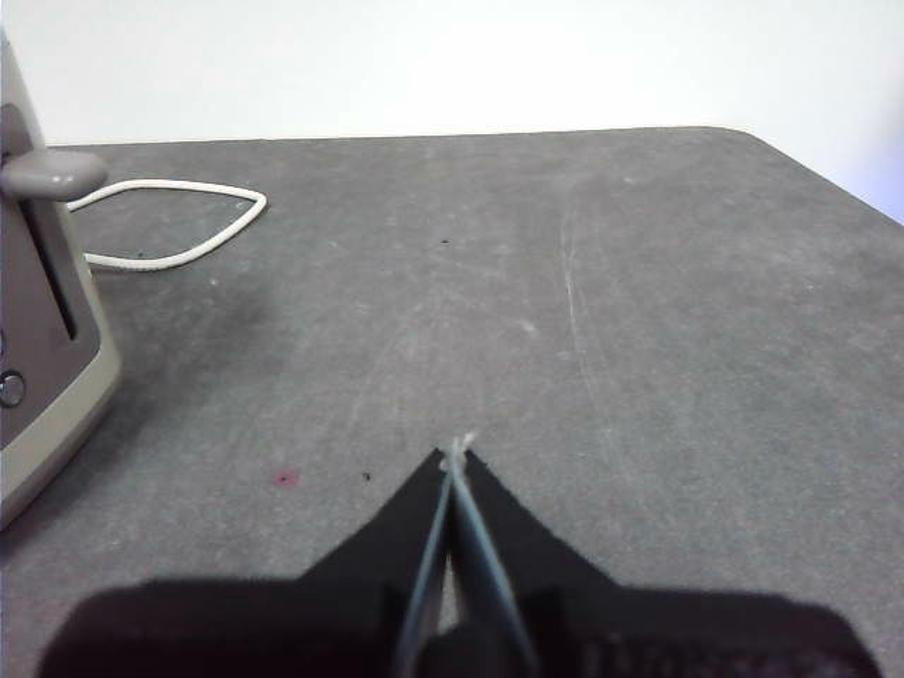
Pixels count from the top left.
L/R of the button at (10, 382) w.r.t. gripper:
Left.
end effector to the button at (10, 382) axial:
0.102m.
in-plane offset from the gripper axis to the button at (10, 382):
Left: 0.169m, down: 0.030m.
